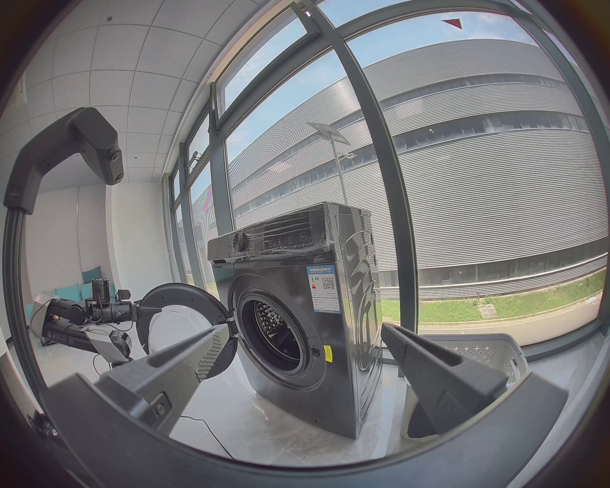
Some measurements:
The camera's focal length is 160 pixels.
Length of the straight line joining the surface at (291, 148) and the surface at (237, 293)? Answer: 100.6 cm
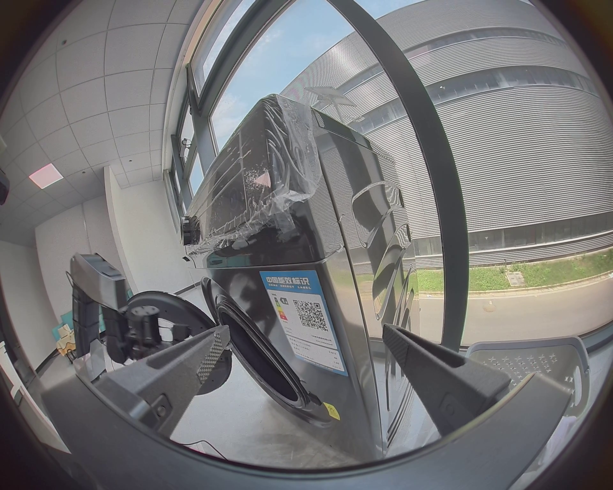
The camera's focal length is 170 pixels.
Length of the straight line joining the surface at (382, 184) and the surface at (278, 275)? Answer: 21.1 cm
